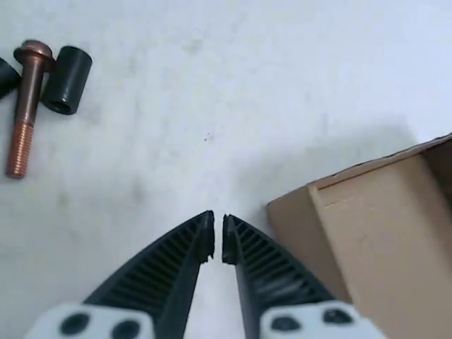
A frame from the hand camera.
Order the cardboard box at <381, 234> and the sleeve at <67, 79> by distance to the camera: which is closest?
The sleeve
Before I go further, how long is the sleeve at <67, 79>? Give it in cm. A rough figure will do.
About 4 cm
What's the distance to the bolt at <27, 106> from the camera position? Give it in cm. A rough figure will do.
About 16 cm
